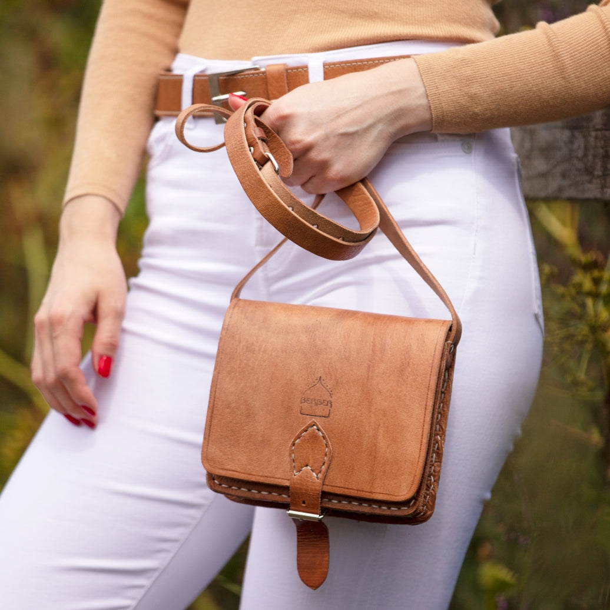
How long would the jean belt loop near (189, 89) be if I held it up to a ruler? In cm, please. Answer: Approximately 5.7 centimeters
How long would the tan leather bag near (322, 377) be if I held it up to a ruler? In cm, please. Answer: Approximately 34.2 centimeters
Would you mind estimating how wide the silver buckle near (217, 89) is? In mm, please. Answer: Approximately 49 millimeters
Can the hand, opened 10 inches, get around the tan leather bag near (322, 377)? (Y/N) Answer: Y
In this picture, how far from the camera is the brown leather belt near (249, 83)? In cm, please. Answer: Approximately 74.7 centimeters
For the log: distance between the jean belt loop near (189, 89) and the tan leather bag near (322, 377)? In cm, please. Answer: Approximately 28.9 centimeters
